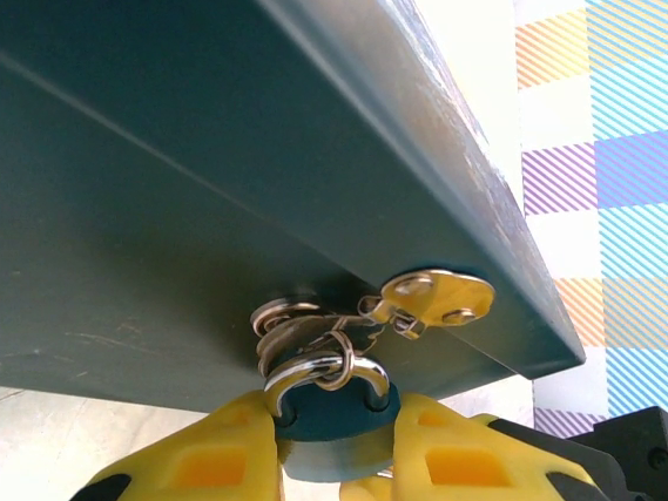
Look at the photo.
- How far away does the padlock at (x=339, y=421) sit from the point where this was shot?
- Roughly 8.1 centimeters.
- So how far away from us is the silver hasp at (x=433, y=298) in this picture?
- Approximately 6.3 centimeters.
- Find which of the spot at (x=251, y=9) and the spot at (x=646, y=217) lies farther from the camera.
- The spot at (x=646, y=217) is the more distant one.
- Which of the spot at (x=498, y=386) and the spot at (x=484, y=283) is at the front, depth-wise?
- I'd say the spot at (x=484, y=283).
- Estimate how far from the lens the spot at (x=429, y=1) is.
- That's 35.3 centimeters.
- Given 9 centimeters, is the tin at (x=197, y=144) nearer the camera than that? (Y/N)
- Y
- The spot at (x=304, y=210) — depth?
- 4.6 centimeters or so.
